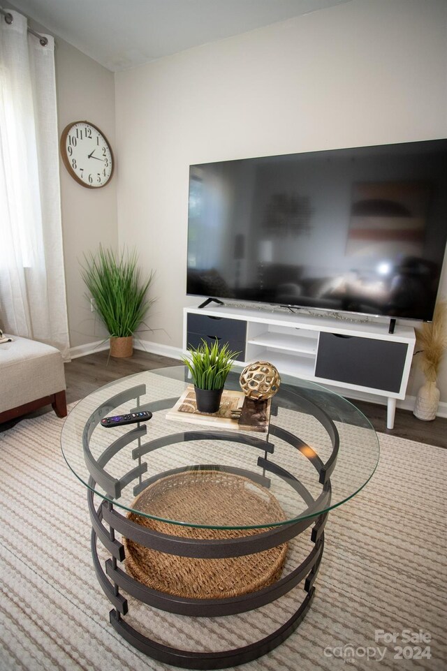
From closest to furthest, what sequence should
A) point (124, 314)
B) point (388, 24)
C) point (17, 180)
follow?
point (388, 24) → point (17, 180) → point (124, 314)

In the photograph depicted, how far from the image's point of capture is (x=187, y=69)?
2727mm

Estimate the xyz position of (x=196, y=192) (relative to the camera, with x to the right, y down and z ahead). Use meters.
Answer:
(-0.21, -1.11, 2.63)

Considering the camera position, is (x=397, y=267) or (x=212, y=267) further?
(x=212, y=267)

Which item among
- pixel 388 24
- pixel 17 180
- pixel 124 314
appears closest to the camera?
pixel 388 24

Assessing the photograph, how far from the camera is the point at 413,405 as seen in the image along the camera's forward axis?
234cm

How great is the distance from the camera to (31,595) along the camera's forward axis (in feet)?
3.32

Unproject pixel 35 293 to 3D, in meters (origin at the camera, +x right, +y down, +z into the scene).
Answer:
(-1.46, -0.33, 2.63)

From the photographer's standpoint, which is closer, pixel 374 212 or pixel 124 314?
pixel 374 212

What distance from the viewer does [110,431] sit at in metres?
1.12

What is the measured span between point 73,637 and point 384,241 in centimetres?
228

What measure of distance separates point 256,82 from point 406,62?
99 cm

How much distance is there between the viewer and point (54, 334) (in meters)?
2.84

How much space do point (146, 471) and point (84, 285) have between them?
2.49 m

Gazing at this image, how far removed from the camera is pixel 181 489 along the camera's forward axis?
1210mm

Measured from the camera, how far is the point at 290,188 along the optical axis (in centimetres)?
228

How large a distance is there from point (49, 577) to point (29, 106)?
2.83 m

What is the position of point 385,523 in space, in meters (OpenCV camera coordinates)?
(0.64, 0.74, 1.33)

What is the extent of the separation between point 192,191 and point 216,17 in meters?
1.11

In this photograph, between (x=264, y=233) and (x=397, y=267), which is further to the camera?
(x=264, y=233)

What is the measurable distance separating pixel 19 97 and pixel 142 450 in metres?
2.59

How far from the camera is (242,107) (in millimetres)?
2568

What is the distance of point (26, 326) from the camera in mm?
2521
